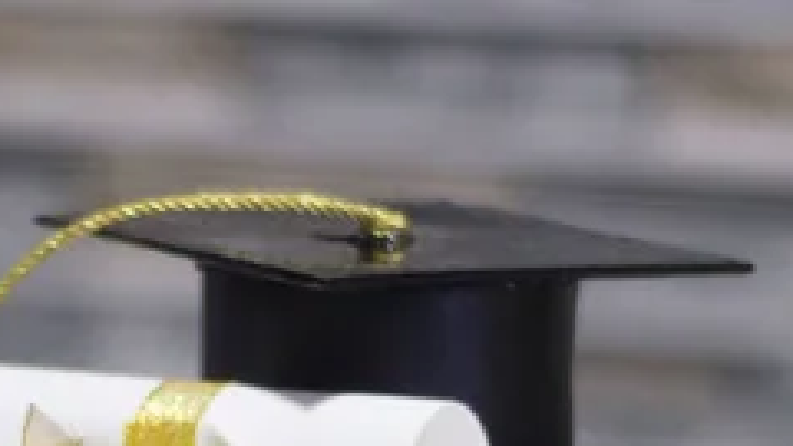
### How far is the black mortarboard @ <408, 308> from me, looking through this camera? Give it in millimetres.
The depth is 868mm.

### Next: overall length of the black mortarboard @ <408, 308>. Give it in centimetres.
around 15.4cm

